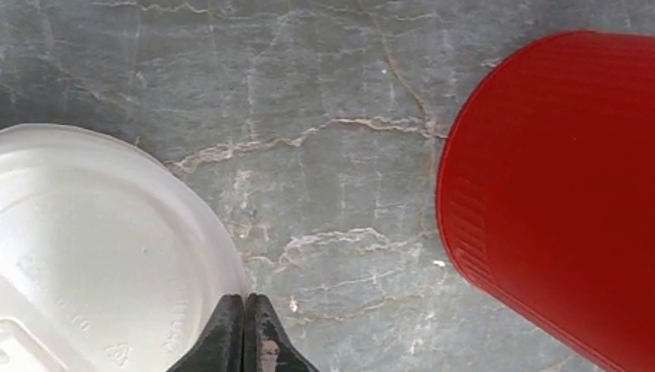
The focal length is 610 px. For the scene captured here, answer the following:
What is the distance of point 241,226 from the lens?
20.4 cm

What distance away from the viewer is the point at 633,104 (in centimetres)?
17.1

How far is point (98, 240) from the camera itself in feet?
0.523

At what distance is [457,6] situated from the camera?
214mm

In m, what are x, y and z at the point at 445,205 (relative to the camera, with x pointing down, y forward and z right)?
(0.007, 0.226, 0.042)

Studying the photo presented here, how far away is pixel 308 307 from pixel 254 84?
8.3 cm

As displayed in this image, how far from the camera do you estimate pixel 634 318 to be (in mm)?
154

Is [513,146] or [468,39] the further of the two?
[468,39]

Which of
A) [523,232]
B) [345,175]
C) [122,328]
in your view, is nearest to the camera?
[122,328]

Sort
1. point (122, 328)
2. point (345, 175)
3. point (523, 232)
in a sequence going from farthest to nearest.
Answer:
point (345, 175) → point (523, 232) → point (122, 328)

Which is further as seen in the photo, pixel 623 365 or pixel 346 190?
pixel 346 190

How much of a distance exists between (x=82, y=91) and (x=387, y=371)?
156 mm

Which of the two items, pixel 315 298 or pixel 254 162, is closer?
pixel 254 162

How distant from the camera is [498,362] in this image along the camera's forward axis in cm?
26.7

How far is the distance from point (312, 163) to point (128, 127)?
62 millimetres

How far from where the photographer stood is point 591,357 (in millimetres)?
184

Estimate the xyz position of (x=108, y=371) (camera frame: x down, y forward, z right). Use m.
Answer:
(0.052, 0.164, -0.062)

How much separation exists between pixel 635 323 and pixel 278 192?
0.108 metres

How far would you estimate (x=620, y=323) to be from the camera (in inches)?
6.28

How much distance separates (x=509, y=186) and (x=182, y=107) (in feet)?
0.337

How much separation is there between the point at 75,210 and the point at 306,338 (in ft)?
0.340

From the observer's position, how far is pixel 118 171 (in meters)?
0.156

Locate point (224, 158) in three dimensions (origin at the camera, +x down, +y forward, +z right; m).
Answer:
(-0.009, 0.195, -0.033)
